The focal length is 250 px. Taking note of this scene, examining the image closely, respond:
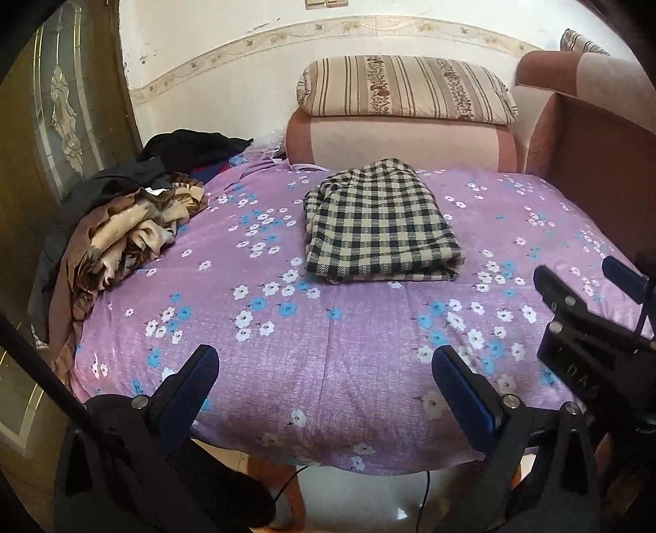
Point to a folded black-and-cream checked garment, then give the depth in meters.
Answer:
(379, 224), 0.368 meters

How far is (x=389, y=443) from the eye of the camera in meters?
0.191

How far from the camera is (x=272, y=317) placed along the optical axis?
29.9 centimetres

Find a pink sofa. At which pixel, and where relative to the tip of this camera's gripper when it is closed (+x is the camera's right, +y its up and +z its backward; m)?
(402, 144), offset (0.236, 0.437, -0.551)

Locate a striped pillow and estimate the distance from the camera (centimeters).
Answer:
(406,88), 60.1 centimeters

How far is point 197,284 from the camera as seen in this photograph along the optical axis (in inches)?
14.26

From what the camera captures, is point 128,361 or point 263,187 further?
point 263,187

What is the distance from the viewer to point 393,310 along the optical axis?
286 mm

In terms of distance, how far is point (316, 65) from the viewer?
2.178 feet

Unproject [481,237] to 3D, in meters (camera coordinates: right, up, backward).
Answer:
(0.278, 0.065, -0.387)

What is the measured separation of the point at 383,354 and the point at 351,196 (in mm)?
276

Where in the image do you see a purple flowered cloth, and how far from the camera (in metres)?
(328, 336), 0.270 metres

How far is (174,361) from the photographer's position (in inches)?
10.15

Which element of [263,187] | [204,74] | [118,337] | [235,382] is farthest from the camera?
[204,74]

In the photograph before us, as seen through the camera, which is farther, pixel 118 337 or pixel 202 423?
pixel 118 337

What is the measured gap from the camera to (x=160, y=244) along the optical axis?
0.414 meters

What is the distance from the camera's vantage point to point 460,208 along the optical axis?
1.552ft

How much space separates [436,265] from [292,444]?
0.869ft

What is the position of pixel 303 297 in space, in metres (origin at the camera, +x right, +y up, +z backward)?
(-0.029, -0.030, -0.321)

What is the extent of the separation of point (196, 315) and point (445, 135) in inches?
31.88

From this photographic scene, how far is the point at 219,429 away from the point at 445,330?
269mm
